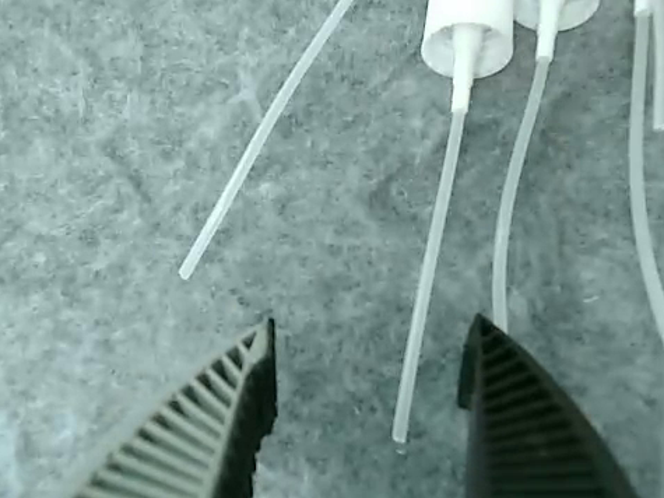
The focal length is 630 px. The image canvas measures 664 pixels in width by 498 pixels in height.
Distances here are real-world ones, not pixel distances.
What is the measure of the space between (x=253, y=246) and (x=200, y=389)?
2.47 inches

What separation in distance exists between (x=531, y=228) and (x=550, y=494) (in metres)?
0.091

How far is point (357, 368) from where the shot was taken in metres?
0.159

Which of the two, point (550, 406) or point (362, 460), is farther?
point (362, 460)

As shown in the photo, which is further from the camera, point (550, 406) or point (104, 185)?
point (104, 185)

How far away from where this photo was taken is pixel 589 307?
16.1 centimetres

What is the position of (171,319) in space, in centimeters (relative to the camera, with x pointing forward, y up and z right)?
(16.8, -1.9, -4.3)

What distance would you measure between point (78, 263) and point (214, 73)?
2.60 inches

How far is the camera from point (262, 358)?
4.87 inches

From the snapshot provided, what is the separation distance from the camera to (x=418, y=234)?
0.548 feet

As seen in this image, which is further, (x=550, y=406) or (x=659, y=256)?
(x=659, y=256)

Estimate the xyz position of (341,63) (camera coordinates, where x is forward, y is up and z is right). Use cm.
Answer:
(18.0, 5.2, 0.3)

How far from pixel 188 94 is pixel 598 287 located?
0.411 ft

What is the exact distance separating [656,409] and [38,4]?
0.208m

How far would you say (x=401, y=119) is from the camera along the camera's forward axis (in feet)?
0.581

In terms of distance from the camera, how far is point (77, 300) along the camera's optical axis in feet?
0.562

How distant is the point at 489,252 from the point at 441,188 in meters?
0.022

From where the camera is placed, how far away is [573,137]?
17.3 cm

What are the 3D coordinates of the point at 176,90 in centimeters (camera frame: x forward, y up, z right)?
(18.5, 4.6, -4.5)

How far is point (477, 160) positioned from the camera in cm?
17.3

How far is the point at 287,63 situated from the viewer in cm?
18.1
